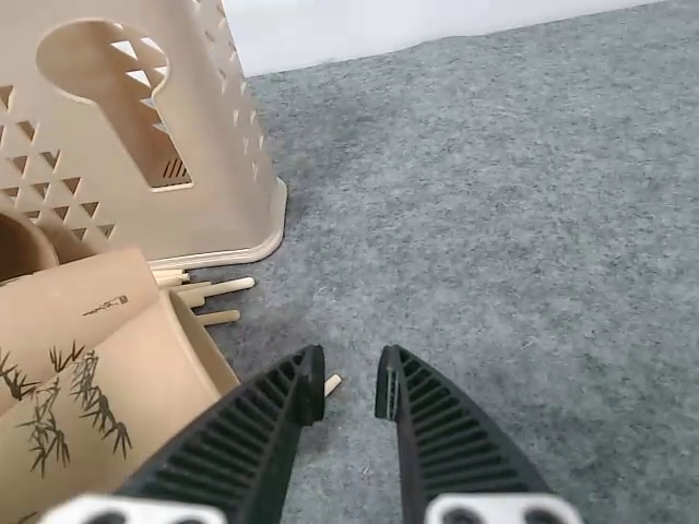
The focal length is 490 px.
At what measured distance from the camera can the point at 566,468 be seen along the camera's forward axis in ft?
0.604

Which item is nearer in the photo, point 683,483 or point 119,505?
point 119,505

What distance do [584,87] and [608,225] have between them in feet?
0.438

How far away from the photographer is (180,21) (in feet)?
0.604

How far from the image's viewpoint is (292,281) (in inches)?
10.40

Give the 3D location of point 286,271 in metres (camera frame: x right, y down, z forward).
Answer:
(-0.041, 0.005, 0.270)

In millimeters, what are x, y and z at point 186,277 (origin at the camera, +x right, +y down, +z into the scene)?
(-97, 8, 272)

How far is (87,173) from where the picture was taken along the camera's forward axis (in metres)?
0.229

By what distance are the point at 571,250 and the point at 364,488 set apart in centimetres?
15.2

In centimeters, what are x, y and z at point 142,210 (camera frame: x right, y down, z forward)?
(-11.0, -2.6, 24.8)

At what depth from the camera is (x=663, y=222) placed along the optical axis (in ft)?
0.829

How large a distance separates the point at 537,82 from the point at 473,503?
343mm

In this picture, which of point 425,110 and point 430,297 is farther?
point 425,110

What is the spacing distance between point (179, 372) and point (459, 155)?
224 millimetres

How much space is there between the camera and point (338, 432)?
0.206 metres

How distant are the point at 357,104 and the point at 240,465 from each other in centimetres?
32.5

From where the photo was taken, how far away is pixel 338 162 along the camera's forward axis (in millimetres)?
328

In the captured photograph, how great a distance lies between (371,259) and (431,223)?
0.041 m

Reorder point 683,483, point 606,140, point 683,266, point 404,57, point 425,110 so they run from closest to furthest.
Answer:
point 683,483 < point 683,266 < point 606,140 < point 425,110 < point 404,57

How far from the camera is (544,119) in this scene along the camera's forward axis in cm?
32.3

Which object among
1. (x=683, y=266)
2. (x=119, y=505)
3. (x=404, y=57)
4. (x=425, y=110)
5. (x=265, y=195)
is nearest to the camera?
(x=119, y=505)

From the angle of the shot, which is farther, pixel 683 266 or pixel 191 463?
pixel 683 266

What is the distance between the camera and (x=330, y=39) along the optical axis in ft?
1.395
